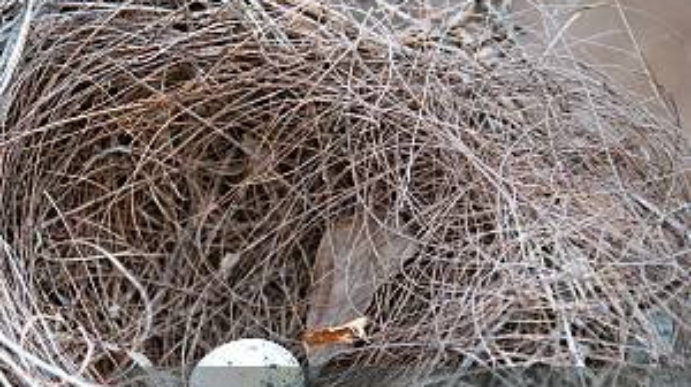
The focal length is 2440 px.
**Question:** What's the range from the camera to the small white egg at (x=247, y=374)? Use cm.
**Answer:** 39 centimeters

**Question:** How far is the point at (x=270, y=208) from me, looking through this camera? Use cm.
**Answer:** 42 centimeters

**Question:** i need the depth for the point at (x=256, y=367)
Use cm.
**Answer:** 39 centimeters

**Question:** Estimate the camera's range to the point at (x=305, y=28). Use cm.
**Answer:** 41 centimeters

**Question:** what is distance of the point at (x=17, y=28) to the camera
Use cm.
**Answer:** 39 centimeters

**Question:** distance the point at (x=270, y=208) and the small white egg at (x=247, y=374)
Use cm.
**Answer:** 4 centimeters

